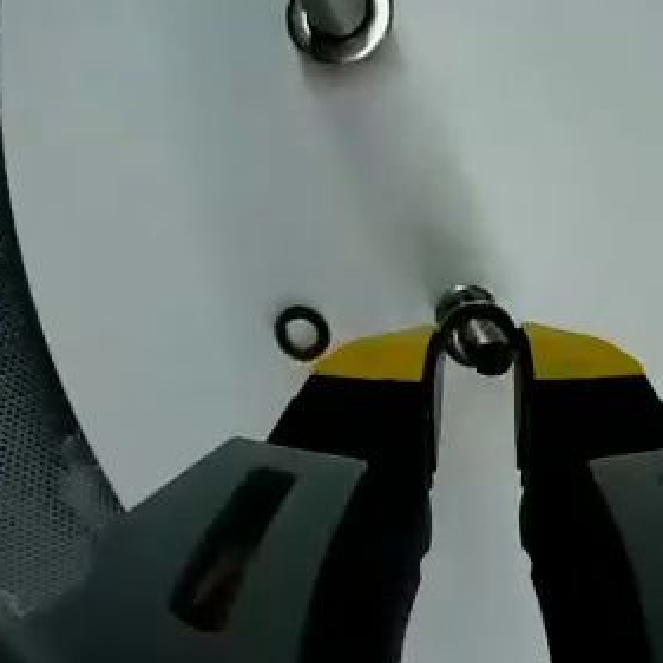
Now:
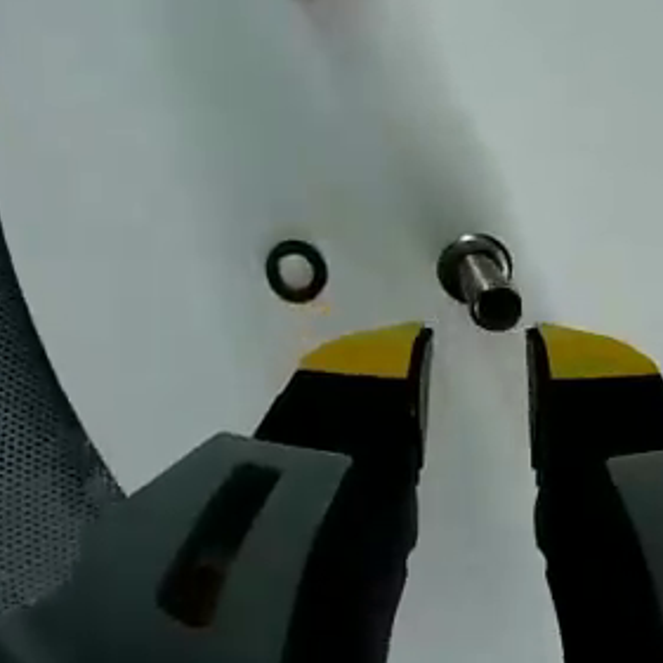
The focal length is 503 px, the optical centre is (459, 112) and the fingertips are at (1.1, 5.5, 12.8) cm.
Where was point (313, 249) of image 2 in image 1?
[318, 315]
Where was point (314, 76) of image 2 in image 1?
[329, 164]
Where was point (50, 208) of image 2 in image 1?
[69, 251]
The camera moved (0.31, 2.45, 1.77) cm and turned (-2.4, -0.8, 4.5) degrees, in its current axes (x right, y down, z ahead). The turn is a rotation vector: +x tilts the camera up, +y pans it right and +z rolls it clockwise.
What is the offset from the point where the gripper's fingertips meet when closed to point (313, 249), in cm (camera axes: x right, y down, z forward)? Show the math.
Same point in image 1: (318, 315)
Lens distortion: too large to triangulate
Estimated depth ~ 13.8 cm
Right of the camera ~ -4.2 cm
Down from the camera ~ 4.0 cm
From the fingertips = (right, down, depth) - fingertips = (-4.2, 4.0, 13.8) - (1.1, 5.5, 12.8) = (-5.3, -1.5, 1.0) cm
Would the fingertips close on that exact spot? no
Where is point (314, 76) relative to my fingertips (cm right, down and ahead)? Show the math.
Same point in image 1: (329, 164)
Lens distortion: small
With the camera's turn undone = (329, 164) rotated by (2.4, 0.8, -4.5) degrees = (341, 152)
Shift in y = 152 - 76 = 76 px
Pixels from centre = 152 - 112 = 40 px
Depth = (focal length * move down - pixels from centre * move ahead) / shift = (503 * 2.45 - 40 * 1.77) / 76 = (1232.35 - 70.8) / 76 = 1161.55 / 76 = 15.3 cm
Right of the camera = (x - centre x) * depth / focal length = (314 - 459) * 15.3 / 503 = -4.4 cm
Down from the camera = (y - centre y) * depth / focal length = (76 - 112) * 15.3 / 503 = -1.1 cm
From the fingertips = (right, down, depth) - fingertips = (-4.4, -1.1, 15.3) - (1.1, 5.5, 12.8) = (-5.5, -6.6, 2.5) cm
Would the fingertips close on that exact spot? no
